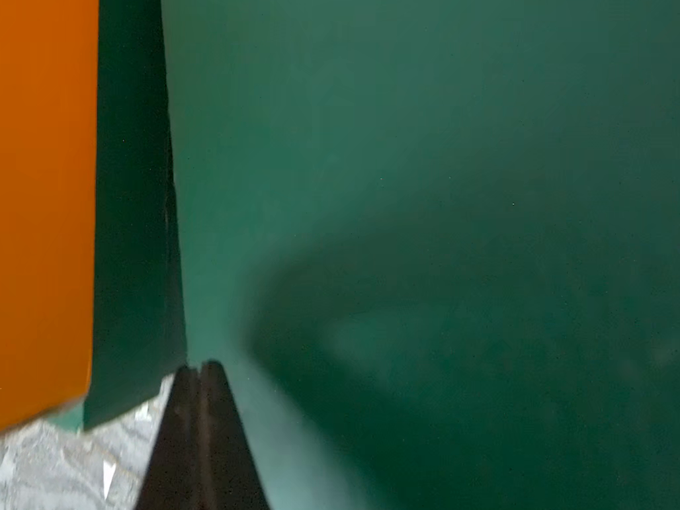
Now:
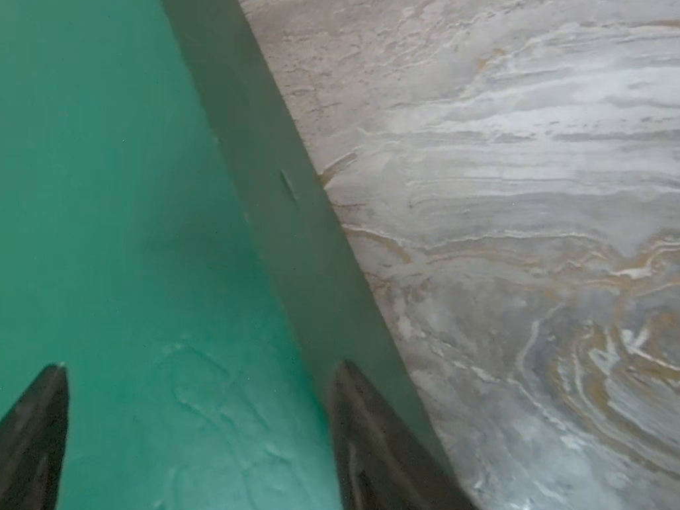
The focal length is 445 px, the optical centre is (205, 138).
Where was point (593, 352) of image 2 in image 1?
out of view
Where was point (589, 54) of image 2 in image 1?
out of view
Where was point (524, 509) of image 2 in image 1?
out of view
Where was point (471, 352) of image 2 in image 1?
out of view
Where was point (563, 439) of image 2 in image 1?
out of view
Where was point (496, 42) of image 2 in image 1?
out of view
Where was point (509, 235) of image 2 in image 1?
out of view
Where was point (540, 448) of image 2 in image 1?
out of view
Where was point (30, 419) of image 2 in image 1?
on the gripper
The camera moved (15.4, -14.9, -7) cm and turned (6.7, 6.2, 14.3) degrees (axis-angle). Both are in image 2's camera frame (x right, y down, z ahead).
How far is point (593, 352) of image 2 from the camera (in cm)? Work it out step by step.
Same point in image 1: out of view, so can't triangulate
Estimated depth ≈ 16.7 cm
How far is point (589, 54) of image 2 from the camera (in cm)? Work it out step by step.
Same point in image 1: out of view, so can't triangulate
Estimated depth ≈ 17.6 cm
